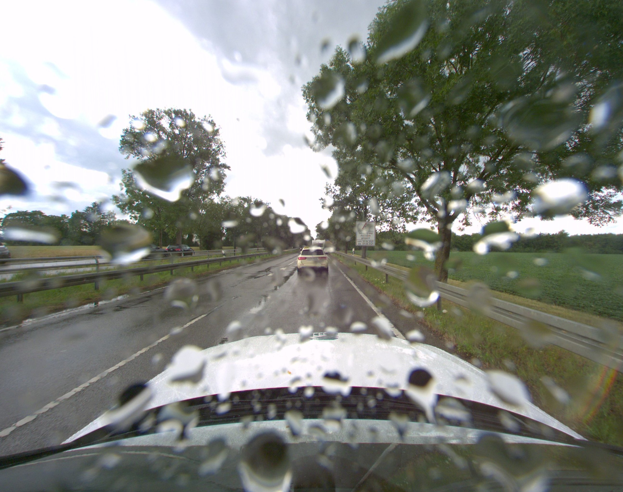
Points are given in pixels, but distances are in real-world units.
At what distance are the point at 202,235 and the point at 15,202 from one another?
2800 centimetres

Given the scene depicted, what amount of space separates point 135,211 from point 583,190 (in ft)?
133

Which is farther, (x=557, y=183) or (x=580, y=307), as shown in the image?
(x=580, y=307)

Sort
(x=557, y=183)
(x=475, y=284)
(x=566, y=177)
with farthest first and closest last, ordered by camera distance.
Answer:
(x=475, y=284) → (x=557, y=183) → (x=566, y=177)

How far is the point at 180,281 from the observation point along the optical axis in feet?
37.0

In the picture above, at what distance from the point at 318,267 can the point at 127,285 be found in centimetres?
836

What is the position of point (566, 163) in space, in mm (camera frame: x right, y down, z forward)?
(7118, -2272, 6630)

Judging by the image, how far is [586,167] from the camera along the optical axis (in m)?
6.06

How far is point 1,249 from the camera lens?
15.6m

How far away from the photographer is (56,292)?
7.44 metres

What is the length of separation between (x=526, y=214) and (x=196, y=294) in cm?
1623

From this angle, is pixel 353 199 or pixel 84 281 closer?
pixel 84 281

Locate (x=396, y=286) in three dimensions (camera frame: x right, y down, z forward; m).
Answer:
(2.92, 1.50, 8.45)

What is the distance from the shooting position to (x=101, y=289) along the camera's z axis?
26.6ft

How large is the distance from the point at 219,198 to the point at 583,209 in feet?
180

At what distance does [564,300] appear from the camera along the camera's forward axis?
37.0 ft

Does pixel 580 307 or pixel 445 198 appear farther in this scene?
pixel 580 307

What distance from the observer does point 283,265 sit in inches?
748

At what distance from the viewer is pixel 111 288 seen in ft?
26.3

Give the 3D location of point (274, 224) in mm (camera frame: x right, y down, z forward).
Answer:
(-11657, -5537, 65512)

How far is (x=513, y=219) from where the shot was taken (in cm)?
1290

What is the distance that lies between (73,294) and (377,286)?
32.6 feet

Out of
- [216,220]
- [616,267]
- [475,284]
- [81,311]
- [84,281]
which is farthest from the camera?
[216,220]
